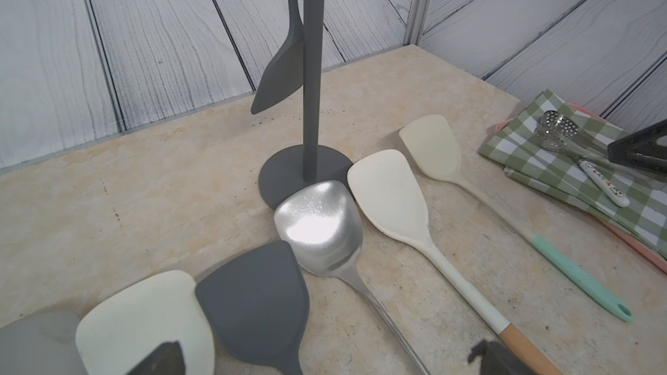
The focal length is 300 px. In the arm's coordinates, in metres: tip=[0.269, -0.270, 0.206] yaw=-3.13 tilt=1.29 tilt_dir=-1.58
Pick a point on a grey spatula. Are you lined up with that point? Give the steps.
Grey spatula: at (254, 299)
Going straight down, the gripper lands: below the image
Offset right in the image ≈ -0.048 m
Offset up in the image ≈ 0.093 m
Image right, in the arm's axes = (cos(yaw), sin(yaw)) = (cos(-3.13), sin(-3.13)) = (-1.000, -0.012)
Image up, in the arm's axes = (-sin(yaw), cos(yaw)) = (0.012, -1.000)
Move = offset right × image right + offset up × image up = -0.048 × (-1.000, -0.012) + 0.093 × (0.012, -1.000) = (0.049, -0.092) m
Target = tip + move = (0.269, -0.270) + (0.049, -0.092) = (0.318, -0.362) m
Distance to move = √(0.049² + (-0.092)²) = 0.104 m
Lined up (within 0.02 m)? 0.104 ≥ 0.02, so no
